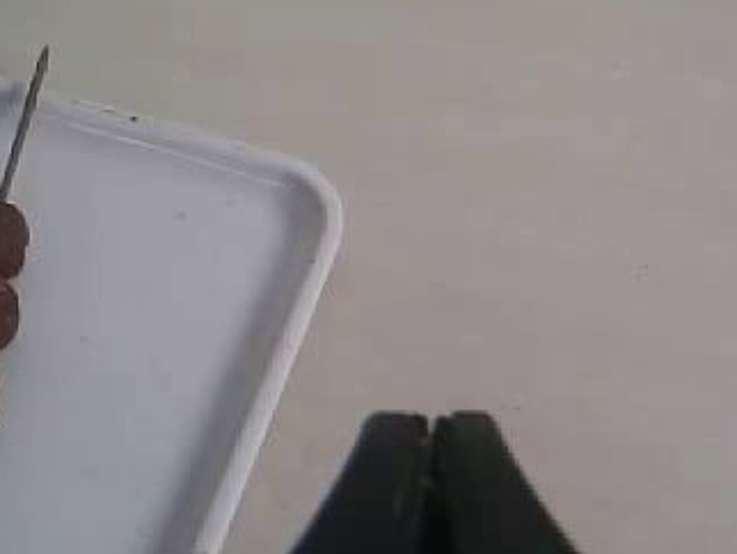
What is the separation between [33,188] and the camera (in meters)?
0.390

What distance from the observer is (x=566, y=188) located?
413 millimetres

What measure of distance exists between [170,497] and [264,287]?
77 millimetres

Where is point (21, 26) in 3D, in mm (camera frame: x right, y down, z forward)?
(-135, -98, 442)

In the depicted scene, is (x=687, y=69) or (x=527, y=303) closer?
(x=527, y=303)

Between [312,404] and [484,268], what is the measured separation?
79 millimetres

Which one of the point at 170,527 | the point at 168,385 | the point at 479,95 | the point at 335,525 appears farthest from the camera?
the point at 479,95

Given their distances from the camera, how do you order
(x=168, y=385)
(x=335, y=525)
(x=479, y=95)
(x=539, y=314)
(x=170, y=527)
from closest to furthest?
(x=335, y=525), (x=170, y=527), (x=168, y=385), (x=539, y=314), (x=479, y=95)

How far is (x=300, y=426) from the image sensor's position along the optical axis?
345 millimetres

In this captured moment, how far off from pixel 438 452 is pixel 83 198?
0.305 metres

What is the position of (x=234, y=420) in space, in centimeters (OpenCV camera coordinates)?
(-3.9, 4.2, 34.1)

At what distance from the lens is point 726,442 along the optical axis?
353 millimetres

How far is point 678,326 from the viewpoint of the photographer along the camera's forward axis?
379mm

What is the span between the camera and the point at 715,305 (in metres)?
0.385

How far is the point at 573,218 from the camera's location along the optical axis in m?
0.405

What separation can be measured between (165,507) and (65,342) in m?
0.064

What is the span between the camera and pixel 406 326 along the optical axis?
370 mm

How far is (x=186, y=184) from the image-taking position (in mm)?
397

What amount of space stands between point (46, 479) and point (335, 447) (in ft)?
0.267

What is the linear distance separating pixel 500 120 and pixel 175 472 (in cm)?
18.7

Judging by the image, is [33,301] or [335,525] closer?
[335,525]

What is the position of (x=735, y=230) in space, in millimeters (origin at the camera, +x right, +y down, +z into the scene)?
(134, -17, 407)

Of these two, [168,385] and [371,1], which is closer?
[168,385]
